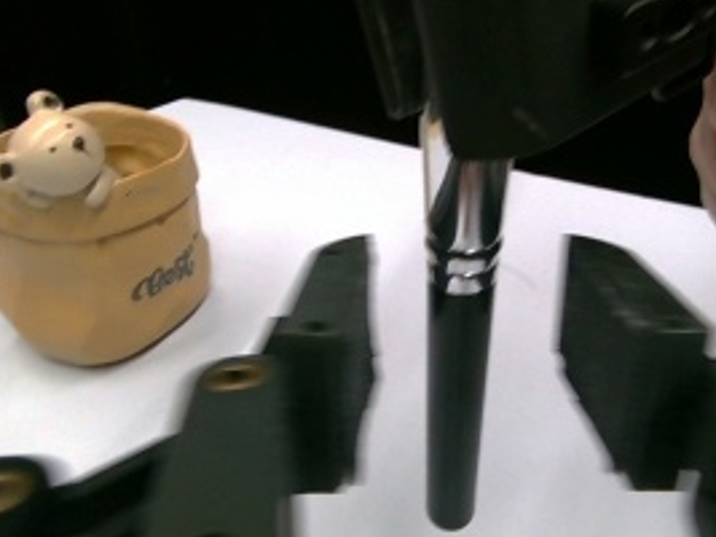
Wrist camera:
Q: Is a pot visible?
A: Yes
